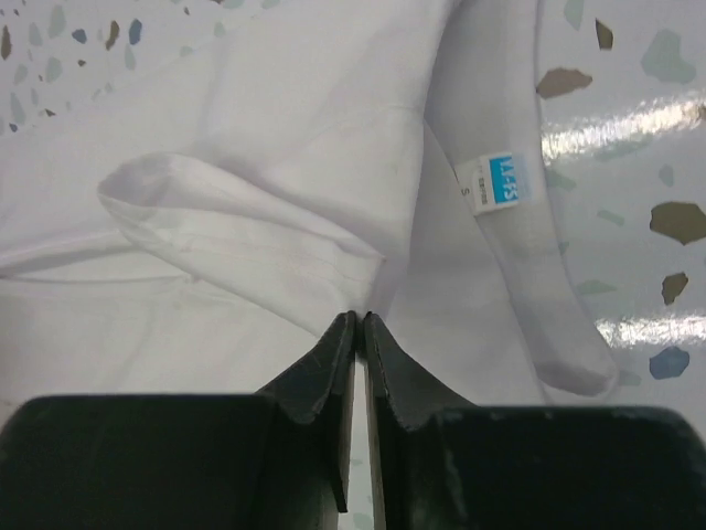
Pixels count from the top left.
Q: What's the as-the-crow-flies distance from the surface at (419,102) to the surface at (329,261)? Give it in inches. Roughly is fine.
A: 3 in.
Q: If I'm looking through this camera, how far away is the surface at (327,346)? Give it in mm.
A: 110 mm.
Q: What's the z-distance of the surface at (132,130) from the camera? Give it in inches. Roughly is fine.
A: 11 in.
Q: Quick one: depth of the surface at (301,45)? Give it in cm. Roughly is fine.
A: 23 cm.
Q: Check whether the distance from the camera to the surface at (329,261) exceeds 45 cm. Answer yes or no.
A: No.
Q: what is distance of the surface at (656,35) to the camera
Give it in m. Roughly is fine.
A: 0.16 m.
